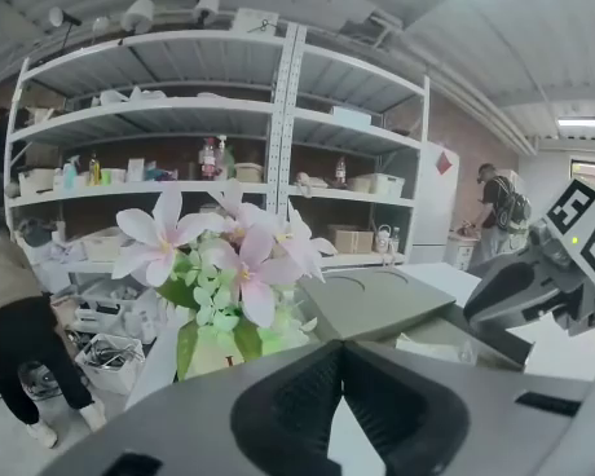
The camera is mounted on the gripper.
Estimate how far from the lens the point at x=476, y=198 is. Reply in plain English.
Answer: Close to 227.6 centimeters.
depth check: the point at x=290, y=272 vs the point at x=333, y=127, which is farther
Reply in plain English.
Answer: The point at x=333, y=127 is more distant.
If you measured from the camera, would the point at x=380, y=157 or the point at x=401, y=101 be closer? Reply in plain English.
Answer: It's the point at x=401, y=101.
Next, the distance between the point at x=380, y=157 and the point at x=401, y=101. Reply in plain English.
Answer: I get 54.0 centimeters.
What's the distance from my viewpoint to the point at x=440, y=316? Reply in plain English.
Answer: Around 27.6 centimeters.
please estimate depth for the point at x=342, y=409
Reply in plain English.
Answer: Somewhere near 15.1 centimeters.
